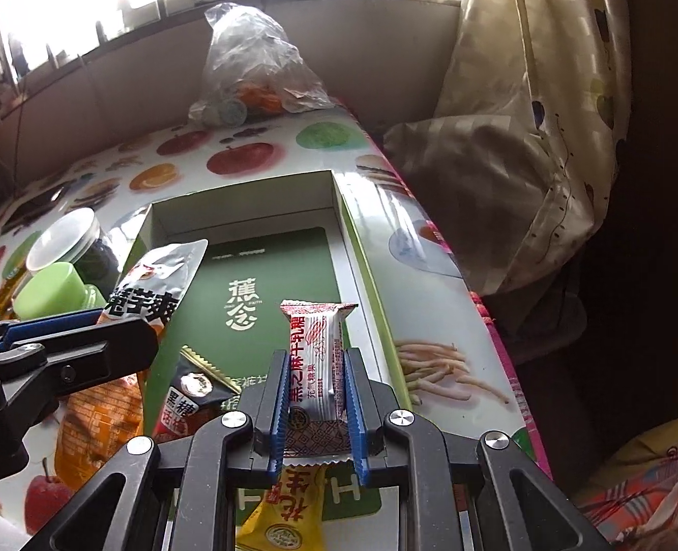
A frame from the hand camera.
<question>Is the pouch @ column 152, row 297 out past 2.8 inches from the camera?</question>
<answer>Yes</answer>
<question>Is the yellow packet @ column 289, row 526 nearer than 2.8 inches to the camera or not?</question>
<answer>No</answer>
<question>Distance of the surface at column 527, row 444 from the lens in inches?</question>
<answer>4.7 inches</answer>
